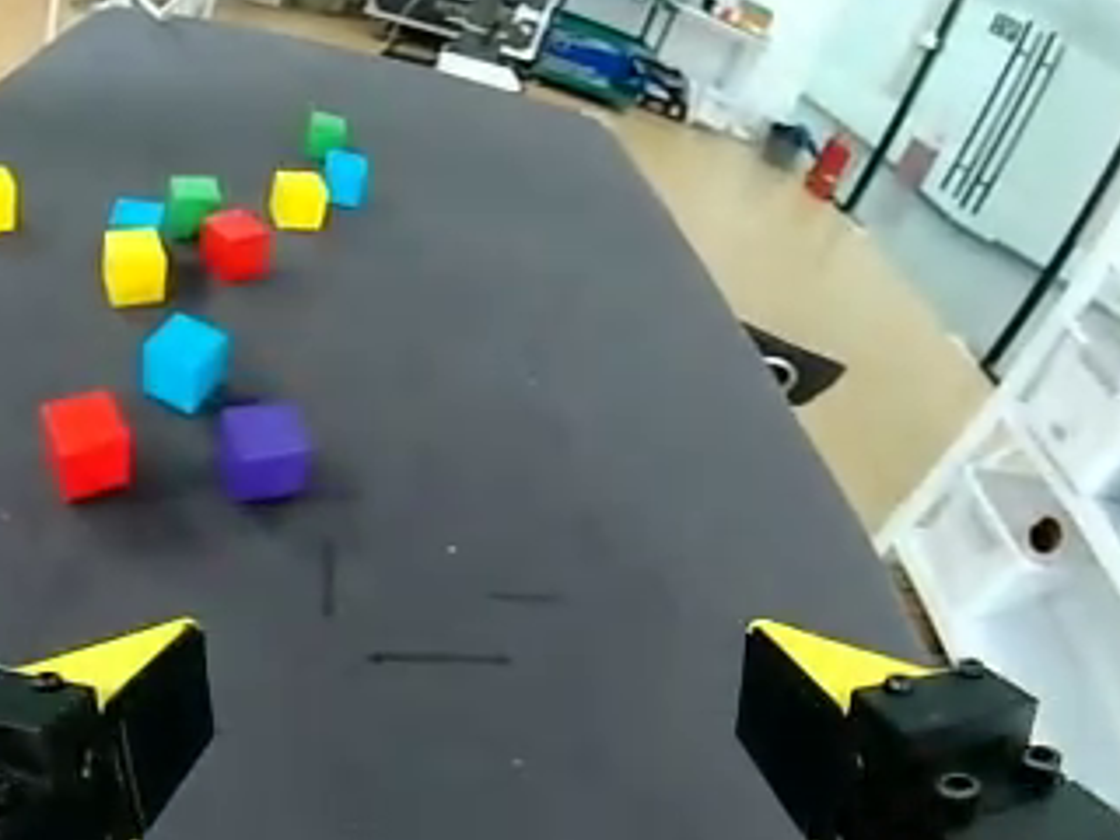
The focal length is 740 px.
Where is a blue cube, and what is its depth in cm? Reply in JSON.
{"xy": [187, 355], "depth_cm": 31.5}
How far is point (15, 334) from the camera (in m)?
0.319
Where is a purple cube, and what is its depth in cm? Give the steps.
Position in the image: (264, 442)
Edge pixels: (261, 407), (268, 502)
Size in the image = sqrt((268 - 261)^2 + (502 - 407)^2) = 95 px
Physical size ≈ 4.0 cm
Depth = focal length * physical size / size in the image = 740 * 4.0 / 95 = 31.2 cm
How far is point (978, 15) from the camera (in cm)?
325.4
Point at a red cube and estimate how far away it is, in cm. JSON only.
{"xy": [85, 435], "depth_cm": 25.6}
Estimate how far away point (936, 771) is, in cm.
6.0
